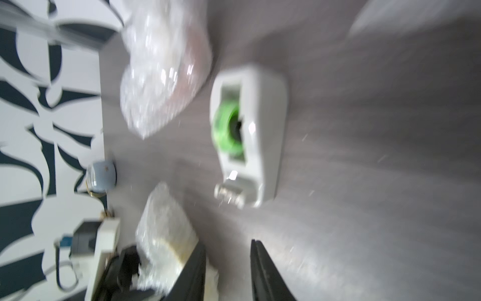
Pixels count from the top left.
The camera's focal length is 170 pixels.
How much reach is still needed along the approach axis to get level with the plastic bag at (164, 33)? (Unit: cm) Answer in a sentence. Projected onto the approach axis, the distance from the fingertips to the plastic bag at (164, 33) comes to 13.2 cm.
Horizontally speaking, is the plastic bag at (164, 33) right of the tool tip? nope
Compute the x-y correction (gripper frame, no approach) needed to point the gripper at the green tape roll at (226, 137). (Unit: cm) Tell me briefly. You'd move 0.8 cm left and 3.5 cm up.
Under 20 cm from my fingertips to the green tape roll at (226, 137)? yep
